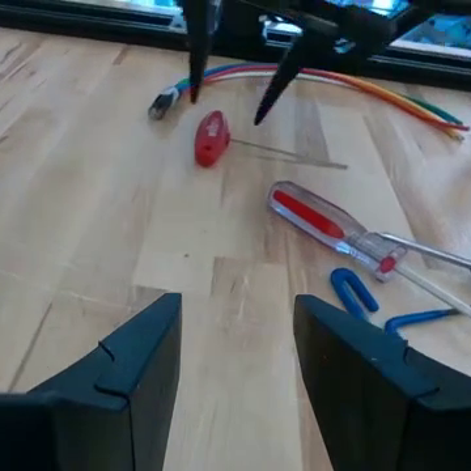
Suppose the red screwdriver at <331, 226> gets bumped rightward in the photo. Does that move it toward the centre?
no
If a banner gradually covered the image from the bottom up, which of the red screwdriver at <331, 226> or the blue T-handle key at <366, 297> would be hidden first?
the blue T-handle key
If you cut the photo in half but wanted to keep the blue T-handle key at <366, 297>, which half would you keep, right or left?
right
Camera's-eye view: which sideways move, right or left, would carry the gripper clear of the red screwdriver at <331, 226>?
left
